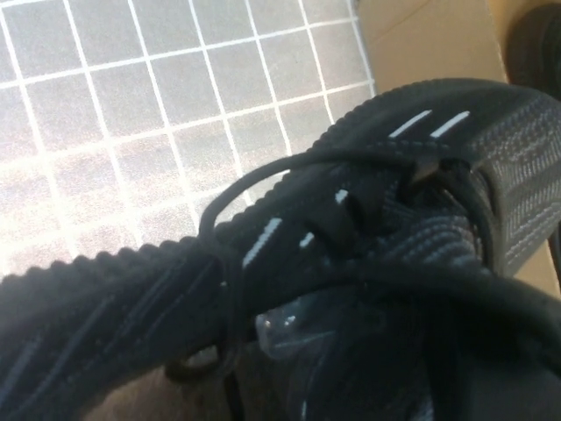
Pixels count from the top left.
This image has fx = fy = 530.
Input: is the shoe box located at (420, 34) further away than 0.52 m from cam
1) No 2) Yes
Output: 1)
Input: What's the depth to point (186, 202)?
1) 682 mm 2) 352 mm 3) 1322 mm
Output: 2)
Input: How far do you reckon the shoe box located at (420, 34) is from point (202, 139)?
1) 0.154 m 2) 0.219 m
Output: 1)
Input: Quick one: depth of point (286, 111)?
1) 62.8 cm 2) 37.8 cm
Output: 2)
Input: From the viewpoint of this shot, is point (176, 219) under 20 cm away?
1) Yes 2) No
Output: 2)
